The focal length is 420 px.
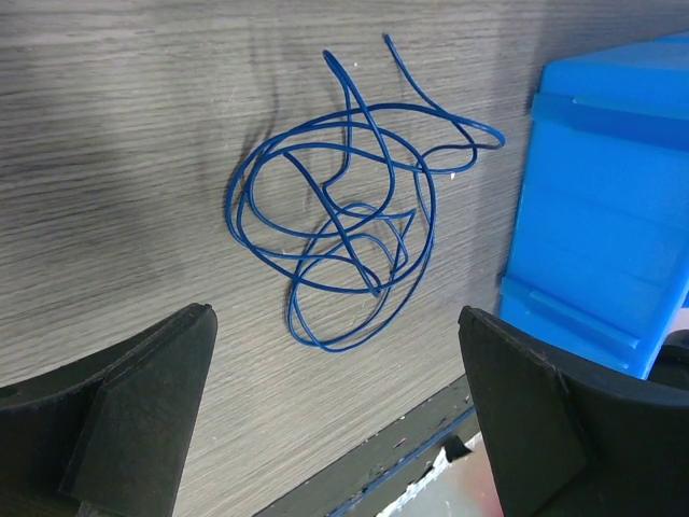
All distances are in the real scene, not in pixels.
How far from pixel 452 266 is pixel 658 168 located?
0.12 m

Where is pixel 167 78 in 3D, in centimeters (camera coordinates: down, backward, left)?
(-5.8, -13.3, 5.6)

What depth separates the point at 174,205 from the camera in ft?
0.49

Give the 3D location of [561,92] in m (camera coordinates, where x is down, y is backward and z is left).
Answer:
(-0.100, -0.248, -0.128)

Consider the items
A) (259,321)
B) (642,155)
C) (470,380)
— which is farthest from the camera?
(642,155)

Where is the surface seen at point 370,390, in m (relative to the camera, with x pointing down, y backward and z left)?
(0.087, -0.283, -0.017)

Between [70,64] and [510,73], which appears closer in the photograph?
[70,64]

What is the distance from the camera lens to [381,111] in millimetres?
192

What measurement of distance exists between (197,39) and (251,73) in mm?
21

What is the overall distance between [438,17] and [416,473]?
14.02 inches

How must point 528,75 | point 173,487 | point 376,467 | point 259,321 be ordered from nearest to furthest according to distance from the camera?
1. point 173,487
2. point 259,321
3. point 528,75
4. point 376,467

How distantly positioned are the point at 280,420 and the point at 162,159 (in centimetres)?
15.8

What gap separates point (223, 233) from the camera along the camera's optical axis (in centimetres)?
16.8

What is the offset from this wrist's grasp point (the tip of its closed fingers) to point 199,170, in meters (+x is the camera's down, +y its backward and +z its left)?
(-0.051, -0.002, 0.049)

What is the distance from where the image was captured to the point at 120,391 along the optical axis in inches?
3.33

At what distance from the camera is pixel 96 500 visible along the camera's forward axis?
0.255 ft

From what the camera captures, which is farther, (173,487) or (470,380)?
(470,380)

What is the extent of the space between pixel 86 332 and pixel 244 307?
0.06 meters

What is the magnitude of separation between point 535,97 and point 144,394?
0.26m

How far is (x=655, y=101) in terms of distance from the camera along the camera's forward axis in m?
0.21

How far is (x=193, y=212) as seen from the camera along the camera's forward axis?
15.6 centimetres

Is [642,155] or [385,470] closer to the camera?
[642,155]

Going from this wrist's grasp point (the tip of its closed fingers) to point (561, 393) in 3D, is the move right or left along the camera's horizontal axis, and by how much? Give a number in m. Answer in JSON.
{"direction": "right", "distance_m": 0.045}

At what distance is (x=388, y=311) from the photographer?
0.849ft

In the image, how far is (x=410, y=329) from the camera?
0.28 metres

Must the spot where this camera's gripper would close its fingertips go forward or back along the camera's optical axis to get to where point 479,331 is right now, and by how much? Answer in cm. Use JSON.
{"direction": "back", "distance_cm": 2.2}

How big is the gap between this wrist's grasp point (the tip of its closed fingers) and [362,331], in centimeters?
10.4
